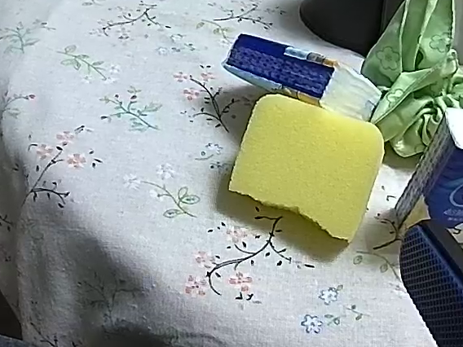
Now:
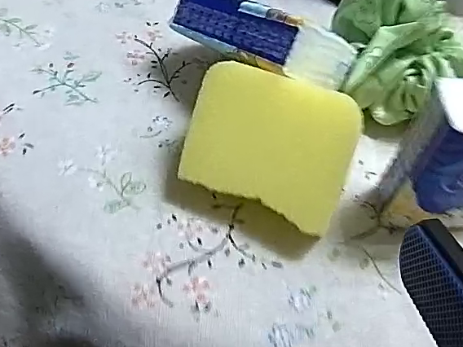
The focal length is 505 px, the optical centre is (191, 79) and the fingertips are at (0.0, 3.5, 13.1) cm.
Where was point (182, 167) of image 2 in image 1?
[232, 182]
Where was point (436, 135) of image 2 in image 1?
[444, 155]
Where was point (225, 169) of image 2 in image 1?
[268, 183]
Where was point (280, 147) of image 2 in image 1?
[315, 166]
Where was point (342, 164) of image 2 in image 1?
[367, 184]
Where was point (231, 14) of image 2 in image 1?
[278, 57]
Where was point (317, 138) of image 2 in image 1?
[347, 161]
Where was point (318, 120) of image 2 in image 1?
[348, 146]
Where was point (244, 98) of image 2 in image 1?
[286, 125]
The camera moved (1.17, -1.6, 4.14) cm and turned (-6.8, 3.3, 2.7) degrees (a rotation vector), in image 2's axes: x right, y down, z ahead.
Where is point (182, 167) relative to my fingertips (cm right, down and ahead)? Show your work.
Match in image 1: (232, 182)
Lens distortion: small
Without the rotation = (232, 182) rotated by (6.8, -3.3, -2.7) degrees = (206, 119)
Parallax in y = 119 - 167 = -48 px
Pixels from centre = 119 - 79 = 40 px
Depth = (focal length * move down - pixels from centre * move ahead) / parallax = (505 * (-1.6) - 40 * 4.14) / (-48) = (-808 - 165.6) / (-48) = -973.6 / (-48) = 20.3 cm
Right of the camera = (x - centre x) * depth / focal length = (182 - 191) * 20.3 / 505 = -0.4 cm
Down from the camera = (y - centre y) * depth / focal length = (167 - 79) * 20.3 / 505 = 3.5 cm
From the fingertips = (right, down, depth) - fingertips = (-0.4, 3.5, 20.3) - (0.0, 3.5, 13.1) = (-0.4, 0.0, 7.2) cm
Between the fingers? no
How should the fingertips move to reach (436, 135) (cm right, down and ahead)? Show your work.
Match in image 1: (444, 155)
Lens distortion: large, but it mostly cancels out here
Without the rotation = (444, 155) rotated by (6.8, -3.3, -2.7) degrees = (408, 82)
Parallax in y = 82 - 135 = -53 px
Pixels from centre = 82 - 79 = 3 px
Depth = (focal length * move down - pixels from centre * move ahead) / parallax = (505 * (-1.6) - 3 * 4.14) / (-53) = (-808 - 12.42) / (-53) = -820.42 / (-53) = 15.5 cm
Right of the camera ~ 8.3 cm
Down from the camera ~ 1.9 cm
From the fingertips = (right, down, depth) - fingertips = (8.3, 1.9, 15.5) - (0.0, 3.5, 13.1) = (8.3, -1.6, 2.4) cm
Between the fingers? no
